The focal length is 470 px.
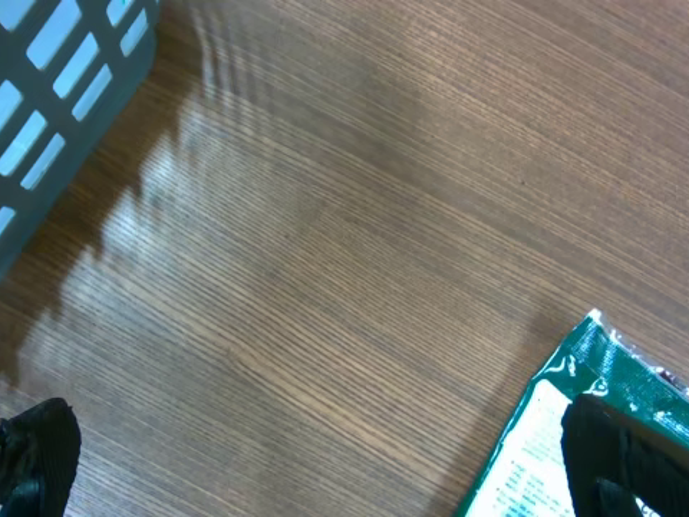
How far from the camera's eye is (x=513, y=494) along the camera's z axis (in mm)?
237

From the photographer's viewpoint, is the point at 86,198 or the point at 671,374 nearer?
the point at 86,198

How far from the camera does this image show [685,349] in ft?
0.90

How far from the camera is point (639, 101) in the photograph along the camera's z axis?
30.0 centimetres

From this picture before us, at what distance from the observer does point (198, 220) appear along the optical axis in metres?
0.25

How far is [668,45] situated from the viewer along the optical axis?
1.018ft

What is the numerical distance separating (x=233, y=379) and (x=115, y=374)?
2.31 inches

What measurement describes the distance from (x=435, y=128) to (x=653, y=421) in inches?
7.95

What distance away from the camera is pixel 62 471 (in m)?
0.08

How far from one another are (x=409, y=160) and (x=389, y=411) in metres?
0.14

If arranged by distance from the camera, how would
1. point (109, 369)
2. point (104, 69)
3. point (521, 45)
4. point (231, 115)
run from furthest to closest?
point (521, 45)
point (231, 115)
point (109, 369)
point (104, 69)

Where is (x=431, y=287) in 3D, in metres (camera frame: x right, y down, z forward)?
(0.047, 0.016, 0.259)

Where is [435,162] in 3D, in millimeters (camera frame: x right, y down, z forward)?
(52, -55, 272)

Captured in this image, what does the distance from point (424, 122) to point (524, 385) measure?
6.23 inches

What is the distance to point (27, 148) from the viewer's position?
0.569 feet

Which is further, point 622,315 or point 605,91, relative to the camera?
point 605,91

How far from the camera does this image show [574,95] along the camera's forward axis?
11.56 inches
